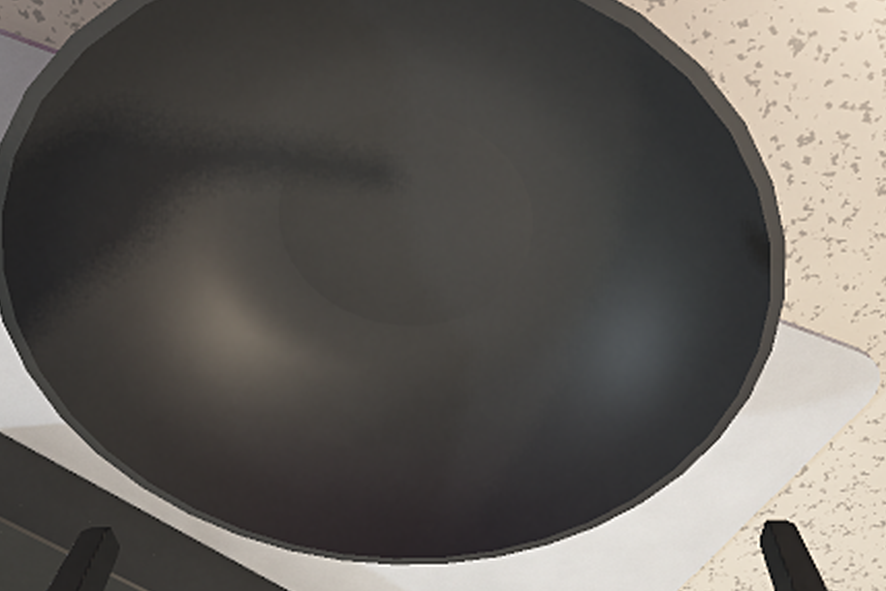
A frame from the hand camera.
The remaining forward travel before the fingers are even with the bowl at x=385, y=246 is 93 mm.
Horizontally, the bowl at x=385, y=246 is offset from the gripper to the left.
